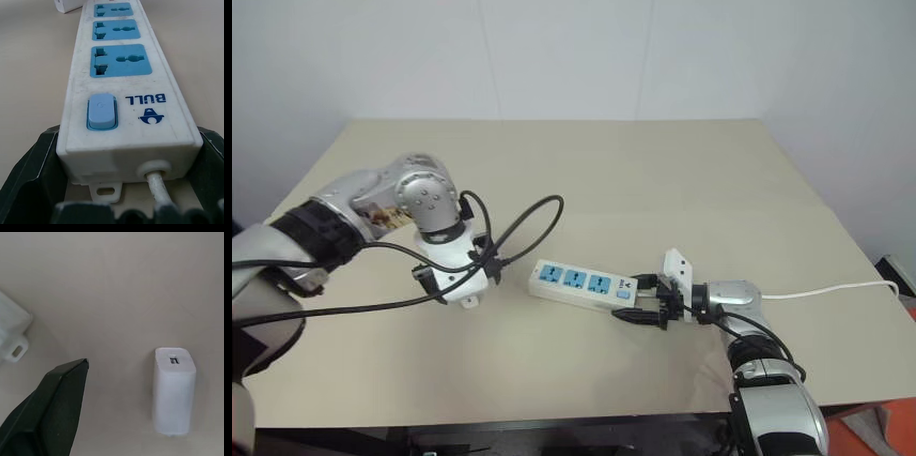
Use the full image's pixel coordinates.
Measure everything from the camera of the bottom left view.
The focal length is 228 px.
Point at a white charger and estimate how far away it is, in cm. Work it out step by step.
Position in the image: (173, 397)
Edges: (171, 435), (176, 347)
Apparent size = sqrt((176 - 171)**2 + (435 - 347)**2) = 88 px
Physical size ~ 4.7 cm
Depth = focal length * physical size / apparent size = 228 * 4.7 / 88 = 12.2 cm
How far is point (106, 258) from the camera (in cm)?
10.8
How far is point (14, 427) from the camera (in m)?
0.058
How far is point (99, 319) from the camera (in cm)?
11.9
